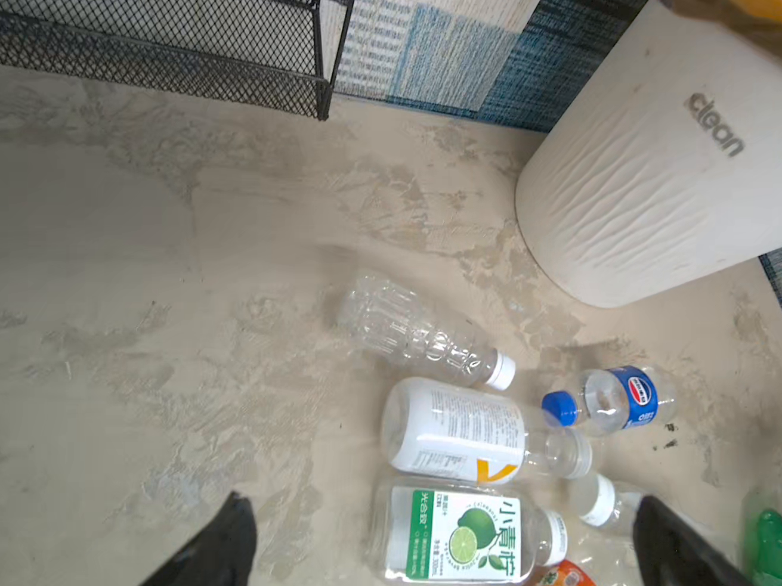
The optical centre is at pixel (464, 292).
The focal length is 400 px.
Suppose the fingertips of the gripper sit at the origin. Along the camera axes, x forward, y right, z down, where is the blue label, in inches?
Answer:
(12.1, 7.6, 1.8)
If the gripper had to move its fingertip point to the lime-labelled bottle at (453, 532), what x, y, z displacement in inches along the camera axes (x forward, y right, z down) would that be?
Answer:
(8.0, 0.1, 4.7)
